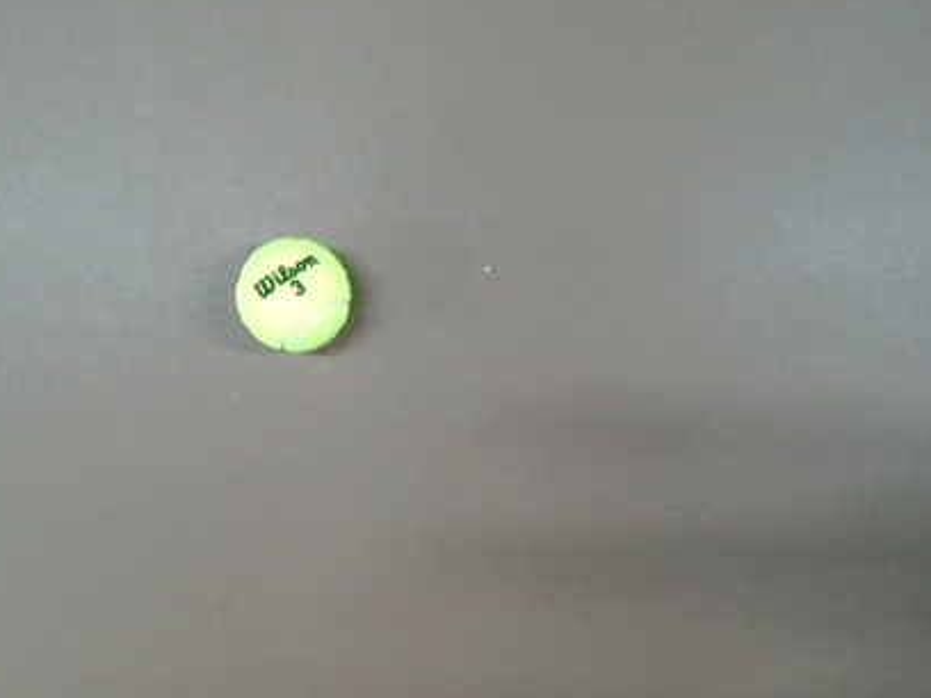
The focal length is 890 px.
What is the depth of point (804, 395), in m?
0.59
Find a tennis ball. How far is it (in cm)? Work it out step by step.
Pixel: (295, 293)
Opposite edges: (236, 295), (350, 295)
Size in pixels = 350 − 236 = 114 px
Actual size ≈ 6.7 cm
Depth = focal length × actual size / size in pixels = 890 × 6.7 / 114 = 52.3 cm
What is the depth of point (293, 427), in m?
0.59
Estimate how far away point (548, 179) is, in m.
0.56
